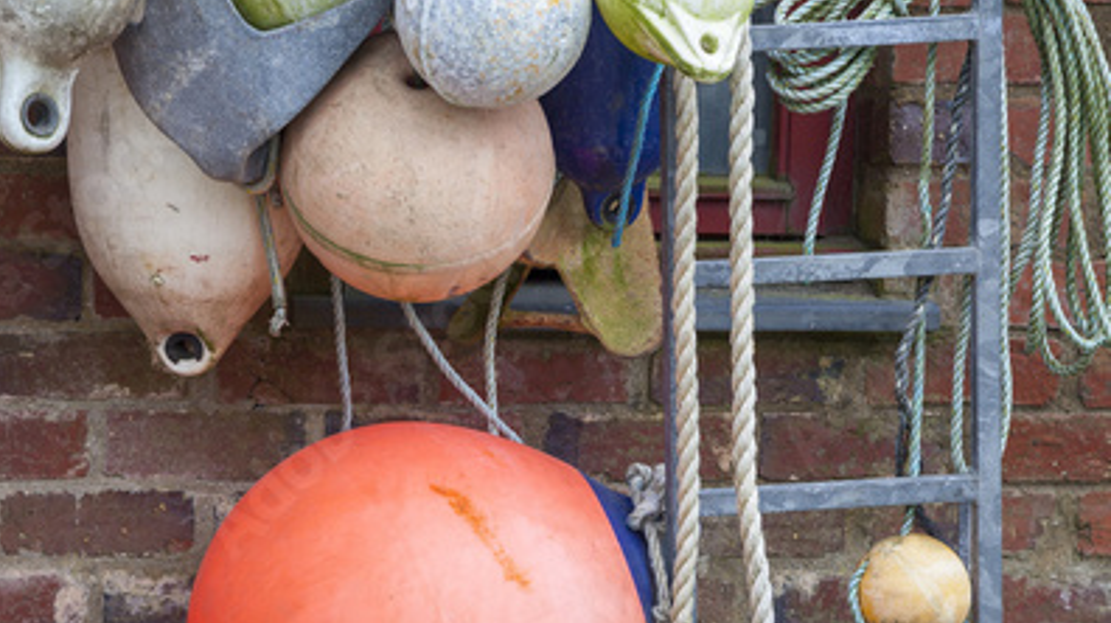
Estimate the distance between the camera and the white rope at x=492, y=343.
About 2.25 m.
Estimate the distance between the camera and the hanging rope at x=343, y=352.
About 2.25 m.
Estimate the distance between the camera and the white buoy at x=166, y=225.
About 2.06 m.
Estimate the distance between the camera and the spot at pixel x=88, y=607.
About 2.38 m.
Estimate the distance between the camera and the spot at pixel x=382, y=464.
About 2.02 m.
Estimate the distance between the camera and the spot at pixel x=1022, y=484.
About 2.44 m.
